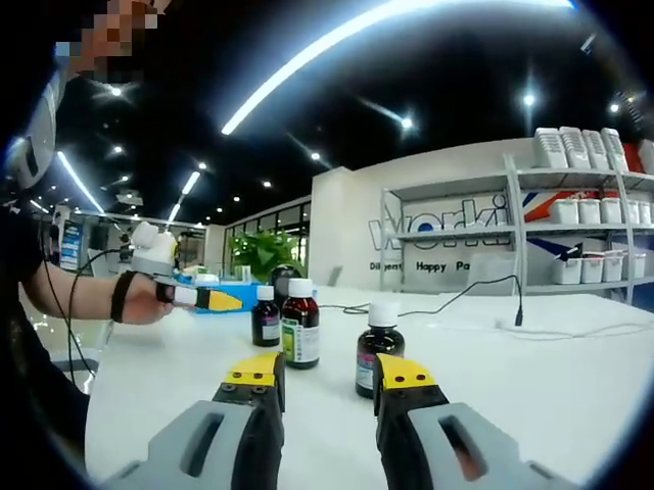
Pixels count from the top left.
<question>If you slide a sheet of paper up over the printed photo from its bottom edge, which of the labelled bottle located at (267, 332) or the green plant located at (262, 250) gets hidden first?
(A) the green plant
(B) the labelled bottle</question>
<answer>(B) the labelled bottle</answer>
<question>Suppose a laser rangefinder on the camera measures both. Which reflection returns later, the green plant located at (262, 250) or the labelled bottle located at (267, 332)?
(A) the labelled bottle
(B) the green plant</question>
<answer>(B) the green plant</answer>
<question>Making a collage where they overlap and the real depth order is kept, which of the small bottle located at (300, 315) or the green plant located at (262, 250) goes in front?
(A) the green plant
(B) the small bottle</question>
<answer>(B) the small bottle</answer>
